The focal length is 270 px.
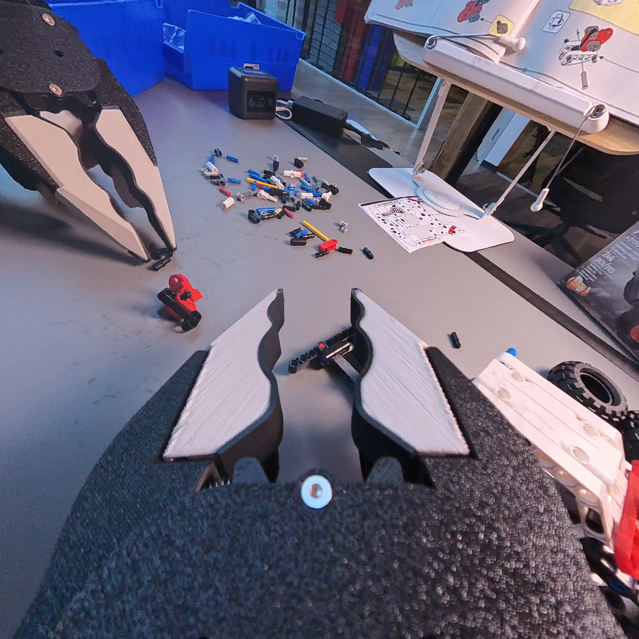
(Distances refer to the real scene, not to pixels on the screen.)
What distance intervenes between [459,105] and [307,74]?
2.63m

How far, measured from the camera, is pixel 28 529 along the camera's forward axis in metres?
0.12

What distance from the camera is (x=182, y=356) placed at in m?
0.18

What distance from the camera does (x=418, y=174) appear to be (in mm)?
469

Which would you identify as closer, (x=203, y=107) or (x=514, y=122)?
(x=203, y=107)

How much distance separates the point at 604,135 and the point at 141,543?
45.0 cm

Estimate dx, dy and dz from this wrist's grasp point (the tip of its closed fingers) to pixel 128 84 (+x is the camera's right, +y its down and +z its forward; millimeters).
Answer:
(-276, -325, 234)

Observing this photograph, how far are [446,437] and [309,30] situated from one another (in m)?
6.21

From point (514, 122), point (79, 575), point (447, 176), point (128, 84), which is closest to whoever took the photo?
point (79, 575)

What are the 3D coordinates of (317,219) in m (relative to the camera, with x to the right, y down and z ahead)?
(-0.003, -0.123, 0.328)

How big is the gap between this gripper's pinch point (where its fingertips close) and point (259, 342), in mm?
65

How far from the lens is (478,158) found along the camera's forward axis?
318.3 cm

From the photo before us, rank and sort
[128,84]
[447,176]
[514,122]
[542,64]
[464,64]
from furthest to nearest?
[514,122], [447,176], [128,84], [464,64], [542,64]

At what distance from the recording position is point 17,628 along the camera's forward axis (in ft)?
0.33

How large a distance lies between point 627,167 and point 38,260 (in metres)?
2.47

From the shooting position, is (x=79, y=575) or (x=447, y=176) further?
(x=447, y=176)

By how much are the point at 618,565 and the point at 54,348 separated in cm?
28.6

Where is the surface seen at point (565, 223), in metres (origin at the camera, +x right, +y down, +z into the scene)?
(1.622, -0.635, 1.766)

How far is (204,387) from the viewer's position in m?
0.08

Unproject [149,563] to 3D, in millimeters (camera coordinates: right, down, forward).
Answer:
(-27, 39, 43)

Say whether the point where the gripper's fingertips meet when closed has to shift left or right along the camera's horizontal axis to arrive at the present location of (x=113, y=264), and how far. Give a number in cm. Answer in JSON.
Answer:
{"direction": "left", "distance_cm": 16.5}

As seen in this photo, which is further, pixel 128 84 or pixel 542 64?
pixel 128 84

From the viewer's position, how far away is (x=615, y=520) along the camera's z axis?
101 millimetres

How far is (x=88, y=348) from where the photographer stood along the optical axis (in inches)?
6.73

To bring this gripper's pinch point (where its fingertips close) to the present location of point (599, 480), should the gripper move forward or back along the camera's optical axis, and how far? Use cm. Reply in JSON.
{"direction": "back", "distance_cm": 5.2}

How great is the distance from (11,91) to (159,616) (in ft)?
0.88

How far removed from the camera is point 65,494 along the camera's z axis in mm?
127
